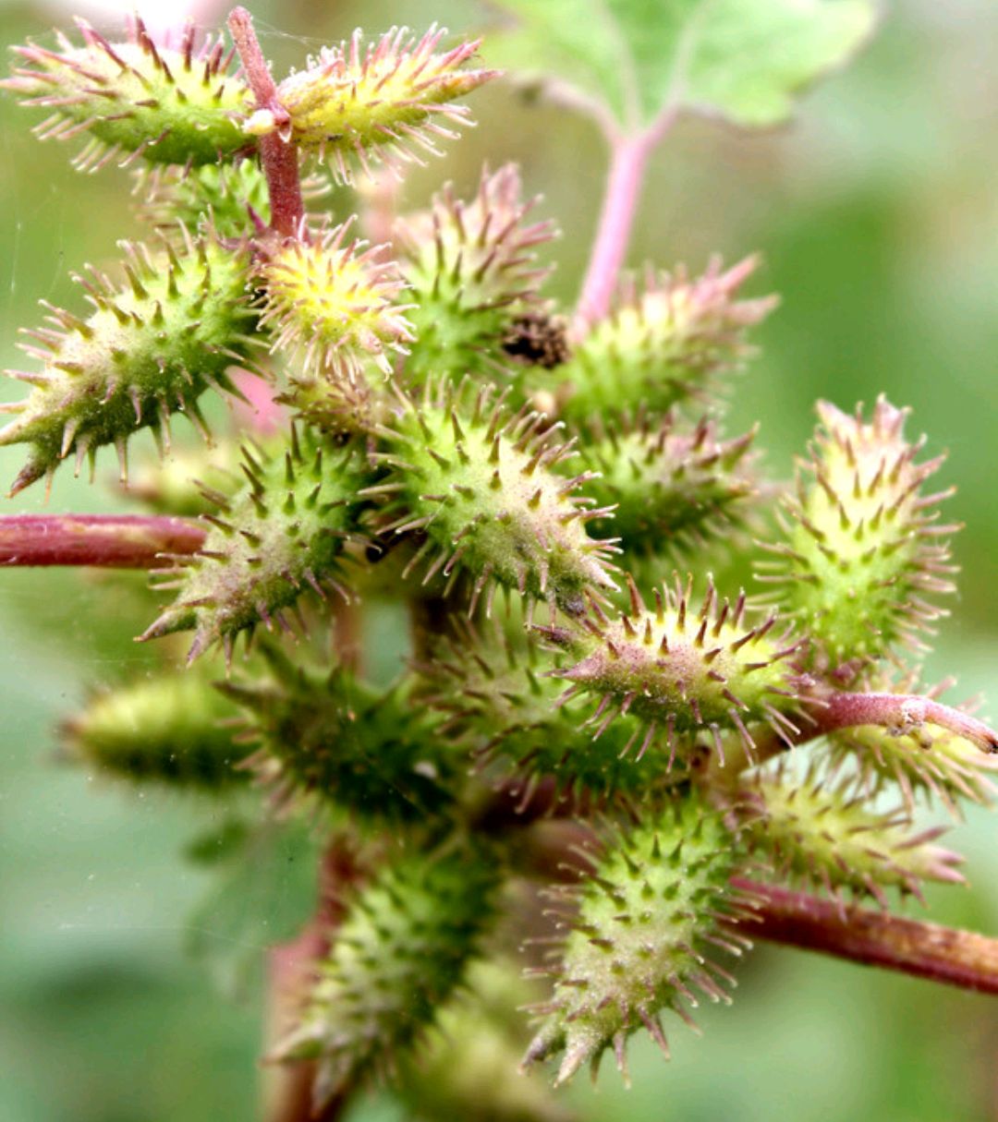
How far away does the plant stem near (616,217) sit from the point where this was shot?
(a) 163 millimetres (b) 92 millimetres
(a)
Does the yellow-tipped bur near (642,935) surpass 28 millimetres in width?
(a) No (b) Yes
(a)
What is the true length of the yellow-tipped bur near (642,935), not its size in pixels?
18 millimetres
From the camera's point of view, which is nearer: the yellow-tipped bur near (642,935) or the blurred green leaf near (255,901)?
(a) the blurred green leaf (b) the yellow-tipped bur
(b)
